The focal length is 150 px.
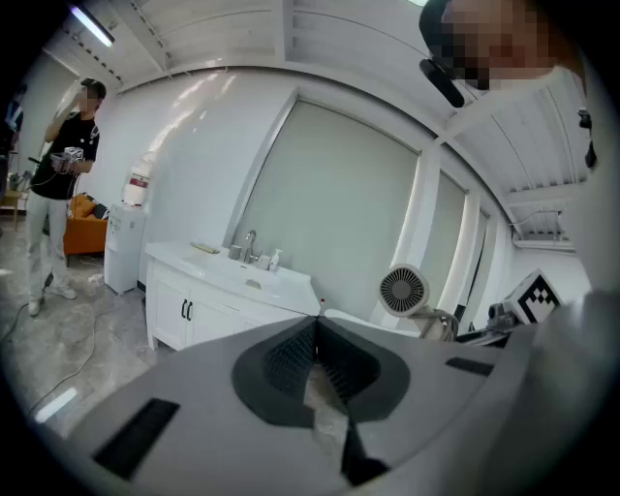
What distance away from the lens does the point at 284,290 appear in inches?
33.40

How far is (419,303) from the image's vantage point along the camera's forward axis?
0.502 feet

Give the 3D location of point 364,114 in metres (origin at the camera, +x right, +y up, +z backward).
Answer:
(0.585, 1.497, -1.277)

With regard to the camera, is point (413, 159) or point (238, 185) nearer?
point (238, 185)

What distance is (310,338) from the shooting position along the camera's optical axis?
98mm

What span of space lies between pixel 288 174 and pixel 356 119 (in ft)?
3.509

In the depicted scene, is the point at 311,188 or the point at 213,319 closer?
the point at 213,319

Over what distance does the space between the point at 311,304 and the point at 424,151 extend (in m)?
2.156

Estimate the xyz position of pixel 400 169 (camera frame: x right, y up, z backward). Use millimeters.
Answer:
(1006, 889, -1423)

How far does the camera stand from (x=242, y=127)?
1.044 metres

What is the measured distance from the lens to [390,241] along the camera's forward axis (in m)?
1.421

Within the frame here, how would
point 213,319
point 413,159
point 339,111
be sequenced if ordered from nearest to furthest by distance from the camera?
1. point 213,319
2. point 339,111
3. point 413,159

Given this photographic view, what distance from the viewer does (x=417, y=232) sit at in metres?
1.283

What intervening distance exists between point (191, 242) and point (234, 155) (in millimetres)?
814

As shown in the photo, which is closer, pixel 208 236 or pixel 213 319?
pixel 213 319

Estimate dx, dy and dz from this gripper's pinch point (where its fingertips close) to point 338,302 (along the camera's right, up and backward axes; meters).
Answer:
(0.238, -0.500, -1.241)

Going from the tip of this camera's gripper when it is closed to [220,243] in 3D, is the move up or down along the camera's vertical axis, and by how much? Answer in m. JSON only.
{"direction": "up", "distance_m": 0.072}

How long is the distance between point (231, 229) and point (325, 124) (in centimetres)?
144.8

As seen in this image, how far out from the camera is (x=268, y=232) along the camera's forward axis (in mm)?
1262

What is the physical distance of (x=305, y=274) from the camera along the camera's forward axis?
119.4cm

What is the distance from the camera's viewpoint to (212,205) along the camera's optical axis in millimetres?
1048

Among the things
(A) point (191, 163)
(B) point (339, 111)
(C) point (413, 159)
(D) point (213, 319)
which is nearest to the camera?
(D) point (213, 319)

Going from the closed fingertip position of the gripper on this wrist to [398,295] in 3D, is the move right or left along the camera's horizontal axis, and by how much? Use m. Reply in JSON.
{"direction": "right", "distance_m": 0.105}

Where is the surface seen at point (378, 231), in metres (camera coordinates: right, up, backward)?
(0.656, 0.151, -1.397)

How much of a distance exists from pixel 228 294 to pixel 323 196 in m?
1.104

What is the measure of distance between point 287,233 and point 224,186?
0.678 meters

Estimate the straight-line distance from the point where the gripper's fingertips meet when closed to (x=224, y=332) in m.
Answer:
0.834
